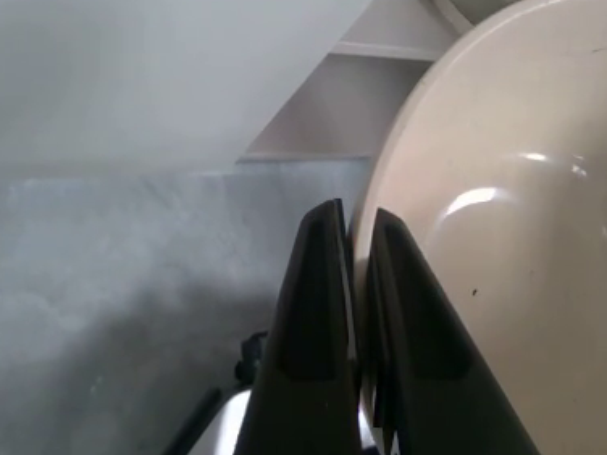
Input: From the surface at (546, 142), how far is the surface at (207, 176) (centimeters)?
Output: 69.3 cm
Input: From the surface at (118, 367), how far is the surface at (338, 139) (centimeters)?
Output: 44.5 cm
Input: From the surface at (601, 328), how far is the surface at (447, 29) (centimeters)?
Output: 42.8 cm
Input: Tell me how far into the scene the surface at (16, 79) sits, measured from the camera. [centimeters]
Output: 37.9 cm
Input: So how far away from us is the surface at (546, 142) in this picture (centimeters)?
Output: 15.9 cm
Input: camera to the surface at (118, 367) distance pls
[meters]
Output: 0.712 m
